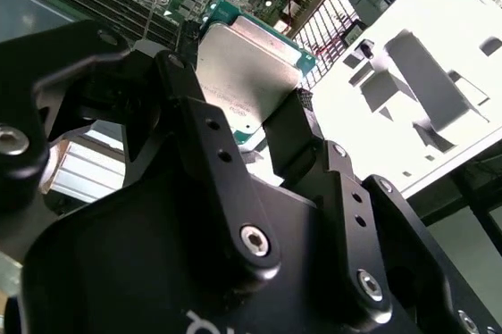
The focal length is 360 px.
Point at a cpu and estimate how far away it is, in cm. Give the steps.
Position in the image: (254, 71)
Edge pixels: (200, 39), (280, 102)
Size in the image = sqrt((280 - 200)^2 + (102 - 39)^2) = 102 px
Real size: about 4.5 cm
Distance from the camera = focal length * real size / size in the image = 360 * 4.5 / 102 = 15.9 cm
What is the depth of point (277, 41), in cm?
14.8
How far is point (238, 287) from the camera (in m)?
0.066
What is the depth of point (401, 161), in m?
0.510
